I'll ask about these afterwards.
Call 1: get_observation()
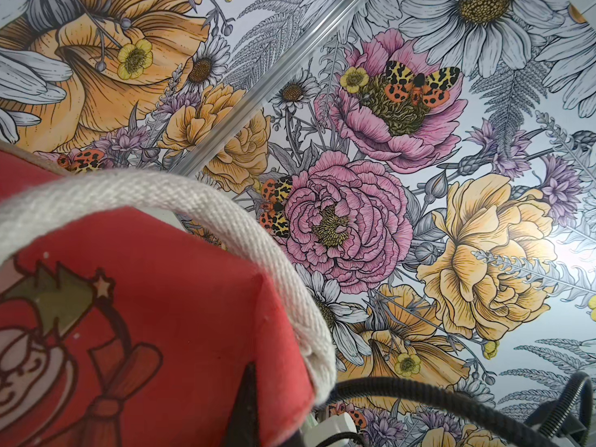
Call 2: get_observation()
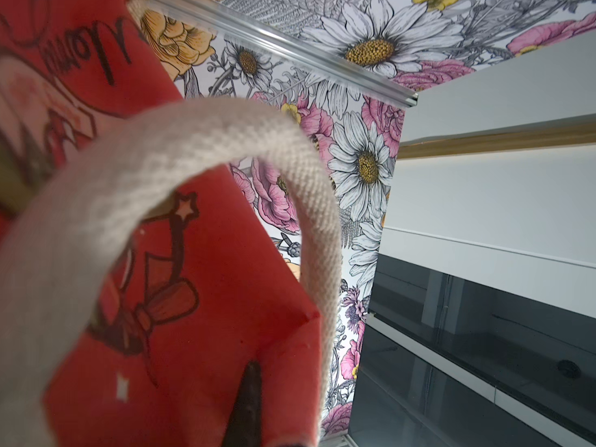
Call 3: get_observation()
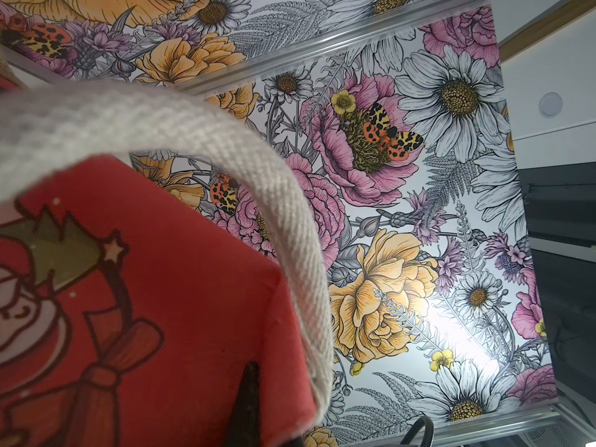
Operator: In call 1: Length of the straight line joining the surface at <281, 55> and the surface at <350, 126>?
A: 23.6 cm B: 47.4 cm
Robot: A
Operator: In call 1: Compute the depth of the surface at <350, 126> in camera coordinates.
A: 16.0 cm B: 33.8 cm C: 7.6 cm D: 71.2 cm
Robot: D
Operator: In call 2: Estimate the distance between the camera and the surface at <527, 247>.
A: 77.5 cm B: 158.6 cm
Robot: B
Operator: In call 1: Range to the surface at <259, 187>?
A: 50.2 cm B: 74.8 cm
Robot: B
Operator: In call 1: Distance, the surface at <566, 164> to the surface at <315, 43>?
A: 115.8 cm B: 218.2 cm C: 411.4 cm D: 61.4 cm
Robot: D
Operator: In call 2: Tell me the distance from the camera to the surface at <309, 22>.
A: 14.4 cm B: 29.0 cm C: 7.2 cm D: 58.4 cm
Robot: D
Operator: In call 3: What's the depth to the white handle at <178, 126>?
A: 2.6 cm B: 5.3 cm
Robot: B
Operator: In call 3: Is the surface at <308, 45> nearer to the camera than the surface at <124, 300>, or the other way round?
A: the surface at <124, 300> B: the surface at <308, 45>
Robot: A
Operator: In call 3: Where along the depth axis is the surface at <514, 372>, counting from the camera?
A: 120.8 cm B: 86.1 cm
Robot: B
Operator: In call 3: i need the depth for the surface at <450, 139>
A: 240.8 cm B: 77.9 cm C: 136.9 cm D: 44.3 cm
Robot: B
